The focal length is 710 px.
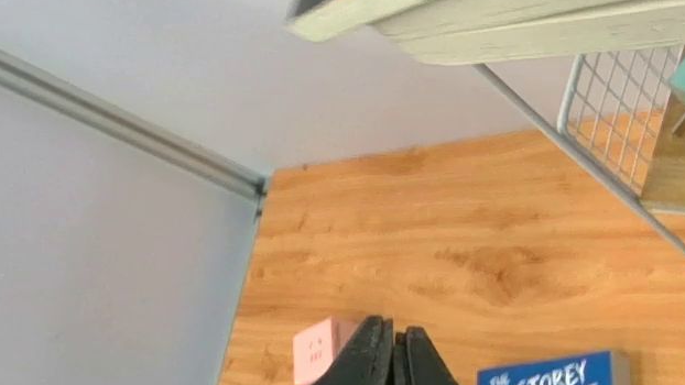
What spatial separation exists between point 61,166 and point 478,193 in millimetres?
513

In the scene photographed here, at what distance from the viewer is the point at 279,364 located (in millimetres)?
849

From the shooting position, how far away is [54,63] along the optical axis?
0.846 m

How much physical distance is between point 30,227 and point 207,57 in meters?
0.319

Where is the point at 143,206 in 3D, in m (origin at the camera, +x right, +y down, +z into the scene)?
(-0.260, 0.021, 0.961)

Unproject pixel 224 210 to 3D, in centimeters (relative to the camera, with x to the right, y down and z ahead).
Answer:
(-16.7, 2.8, 103.6)

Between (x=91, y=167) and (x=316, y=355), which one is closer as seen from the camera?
(x=316, y=355)

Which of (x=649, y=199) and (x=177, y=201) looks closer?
(x=649, y=199)

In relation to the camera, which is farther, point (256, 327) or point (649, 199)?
point (256, 327)

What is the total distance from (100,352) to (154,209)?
199mm

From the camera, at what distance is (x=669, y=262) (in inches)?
21.27

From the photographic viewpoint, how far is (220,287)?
3.358 feet

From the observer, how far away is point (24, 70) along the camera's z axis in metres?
0.862

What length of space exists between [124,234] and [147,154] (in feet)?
0.364

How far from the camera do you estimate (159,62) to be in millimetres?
775

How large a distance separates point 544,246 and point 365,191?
10.76 inches

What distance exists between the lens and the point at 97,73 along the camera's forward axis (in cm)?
84.5

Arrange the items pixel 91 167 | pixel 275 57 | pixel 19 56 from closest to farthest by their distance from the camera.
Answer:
1. pixel 275 57
2. pixel 19 56
3. pixel 91 167

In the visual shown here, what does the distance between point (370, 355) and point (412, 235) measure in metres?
0.644

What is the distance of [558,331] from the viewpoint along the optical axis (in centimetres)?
58.8

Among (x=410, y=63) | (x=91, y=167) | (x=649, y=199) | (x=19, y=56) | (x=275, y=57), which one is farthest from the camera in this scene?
(x=91, y=167)

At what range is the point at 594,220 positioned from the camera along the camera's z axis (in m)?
0.607

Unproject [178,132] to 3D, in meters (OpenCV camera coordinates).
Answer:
(-0.213, -0.077, 0.967)
